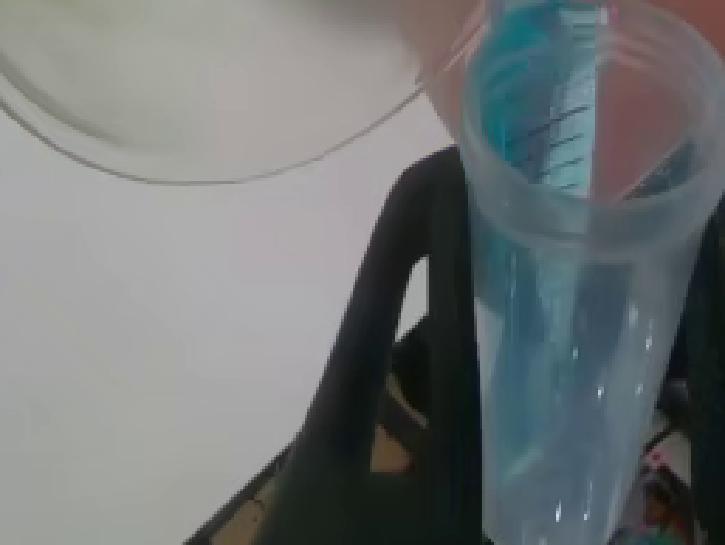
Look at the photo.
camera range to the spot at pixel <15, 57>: 215 mm
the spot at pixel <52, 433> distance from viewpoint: 315 mm
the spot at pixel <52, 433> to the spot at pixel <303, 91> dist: 140 mm
